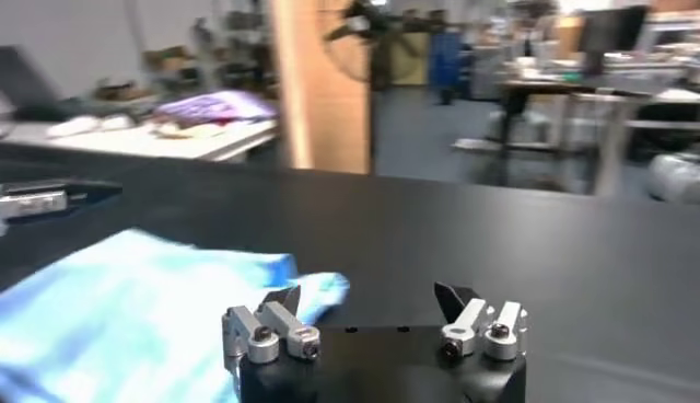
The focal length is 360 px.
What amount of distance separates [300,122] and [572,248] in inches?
39.57

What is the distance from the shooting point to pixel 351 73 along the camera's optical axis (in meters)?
1.667

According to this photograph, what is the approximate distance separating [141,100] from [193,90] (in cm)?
107.7

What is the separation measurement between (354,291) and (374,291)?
0.020m

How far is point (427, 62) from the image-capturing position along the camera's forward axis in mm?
6693

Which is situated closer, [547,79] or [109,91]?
[547,79]

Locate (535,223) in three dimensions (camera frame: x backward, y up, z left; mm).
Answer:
(-475, -22, -242)

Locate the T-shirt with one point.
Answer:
(131, 307)

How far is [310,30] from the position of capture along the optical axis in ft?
6.050

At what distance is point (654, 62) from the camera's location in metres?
2.802

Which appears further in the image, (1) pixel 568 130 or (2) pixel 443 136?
(2) pixel 443 136

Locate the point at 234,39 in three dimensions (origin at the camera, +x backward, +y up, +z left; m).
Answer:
(-5.026, 2.344, 1.652)

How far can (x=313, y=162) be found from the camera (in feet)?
6.898

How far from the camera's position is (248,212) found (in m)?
0.541

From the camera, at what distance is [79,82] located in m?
3.378

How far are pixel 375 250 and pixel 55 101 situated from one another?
1.414 meters

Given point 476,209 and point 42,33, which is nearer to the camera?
point 476,209

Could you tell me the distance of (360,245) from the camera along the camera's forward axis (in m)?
0.445
